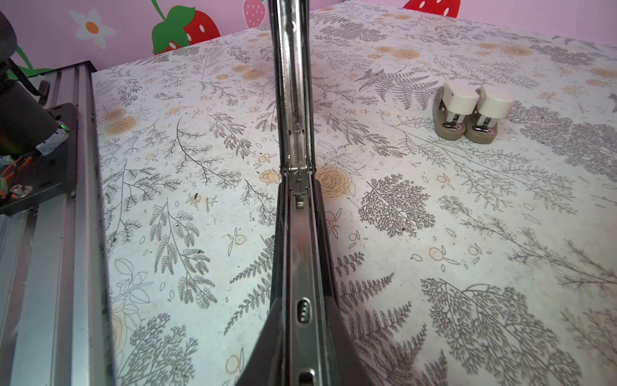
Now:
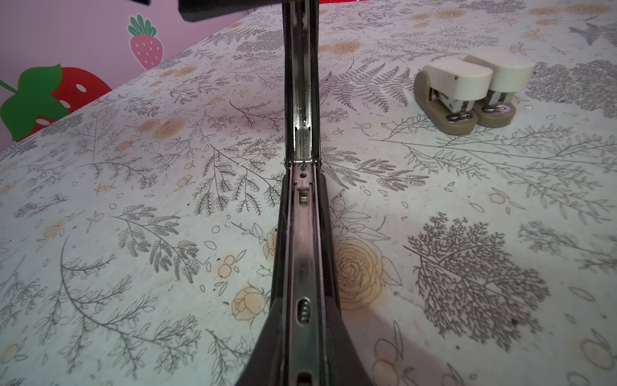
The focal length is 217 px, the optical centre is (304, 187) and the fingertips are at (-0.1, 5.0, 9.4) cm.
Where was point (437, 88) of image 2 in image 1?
[444, 101]
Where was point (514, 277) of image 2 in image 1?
[419, 214]
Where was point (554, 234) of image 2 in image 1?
[460, 205]
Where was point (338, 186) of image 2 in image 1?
[346, 141]
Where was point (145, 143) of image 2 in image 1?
[235, 79]
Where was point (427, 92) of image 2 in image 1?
[439, 103]
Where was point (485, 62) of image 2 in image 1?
[481, 90]
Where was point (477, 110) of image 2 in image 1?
[467, 126]
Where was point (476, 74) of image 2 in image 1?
[466, 95]
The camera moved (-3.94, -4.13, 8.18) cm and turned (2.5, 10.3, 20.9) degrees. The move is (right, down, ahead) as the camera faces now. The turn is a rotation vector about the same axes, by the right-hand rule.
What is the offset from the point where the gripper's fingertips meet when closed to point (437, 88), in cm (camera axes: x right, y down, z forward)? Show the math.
In image 1: (444, 101)
Lens distortion: small
Without the rotation = (444, 101) rotated by (-2.5, -10.3, -20.9) degrees = (360, 85)
Shift in x = 360 − 437 = -77 px
Pixels from centre = 360 − 304 = 56 px
Depth = (focal length × move right − pixels from centre × move ahead) ÷ shift = (217 × (-3.94) − 56 × 8.18) ÷ (-77) = (-854.98 − 458.08) ÷ (-77) = -1313.06 ÷ (-77) = 17.1 cm
Right of the camera ≈ 10.5 cm
Down from the camera ≈ -7.3 cm
From the fingertips = (right, down, depth) − fingertips = (10.5, -7.3, 17.1) − (-0.1, 5.0, 9.4) = (10.6, -12.3, 7.7) cm
Would closing now pinch that exact spot? no
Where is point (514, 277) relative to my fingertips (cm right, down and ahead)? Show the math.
In image 1: (419, 214)
Lens distortion: small
Without the rotation = (419, 214) rotated by (-2.5, -10.3, -20.9) degrees = (377, 188)
Shift in x = 377 − 514 = -137 px
Pixels from centre = 377 − 304 = 73 px
Depth = (focal length × move right − pixels from centre × move ahead) ÷ shift = (217 × (-3.94) − 73 × 8.18) ÷ (-137) = (-854.98 − 597.14) ÷ (-137) = -1452.12 ÷ (-137) = 10.6 cm
Right of the camera ≈ 10.3 cm
Down from the camera ≈ 4.2 cm
From the fingertips = (right, down, depth) − fingertips = (10.3, 4.2, 10.6) − (-0.1, 5.0, 9.4) = (10.4, -0.8, 1.2) cm
Would closing now pinch that exact spot? no
